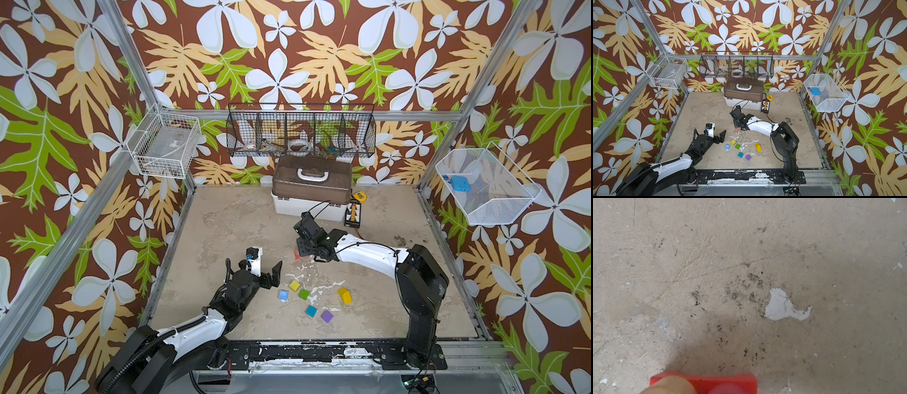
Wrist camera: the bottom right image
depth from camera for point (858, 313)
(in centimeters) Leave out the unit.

19.2

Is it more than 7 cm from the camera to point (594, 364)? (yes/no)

yes

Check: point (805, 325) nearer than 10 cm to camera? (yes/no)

no

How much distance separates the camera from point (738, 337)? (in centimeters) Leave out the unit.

18.4

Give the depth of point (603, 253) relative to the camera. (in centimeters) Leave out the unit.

18.6

